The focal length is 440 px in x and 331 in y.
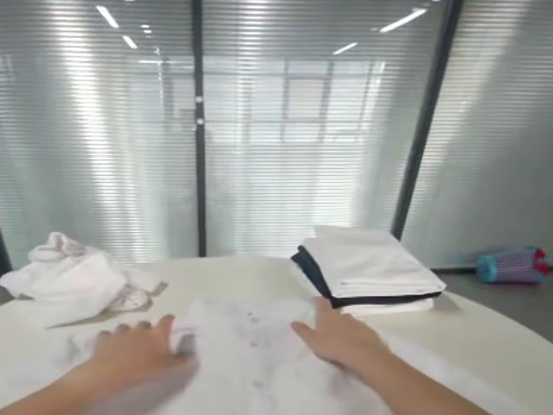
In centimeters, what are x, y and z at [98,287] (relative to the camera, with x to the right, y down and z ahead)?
(-25.4, 14.7, 59.3)

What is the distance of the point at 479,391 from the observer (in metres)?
0.434

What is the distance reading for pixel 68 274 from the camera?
60.0 cm

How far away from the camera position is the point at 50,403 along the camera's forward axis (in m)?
0.303

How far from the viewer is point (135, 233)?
5.518m

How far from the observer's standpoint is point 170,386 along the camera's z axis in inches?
16.09

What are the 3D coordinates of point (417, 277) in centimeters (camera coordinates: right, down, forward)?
(20.3, 13.5, 65.5)

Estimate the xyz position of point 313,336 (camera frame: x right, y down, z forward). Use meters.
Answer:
(0.044, 0.195, 0.490)

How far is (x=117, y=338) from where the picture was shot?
0.408 metres

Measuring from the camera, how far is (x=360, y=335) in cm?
45.8

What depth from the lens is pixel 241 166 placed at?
233.97 inches

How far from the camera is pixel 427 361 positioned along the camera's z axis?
499 millimetres
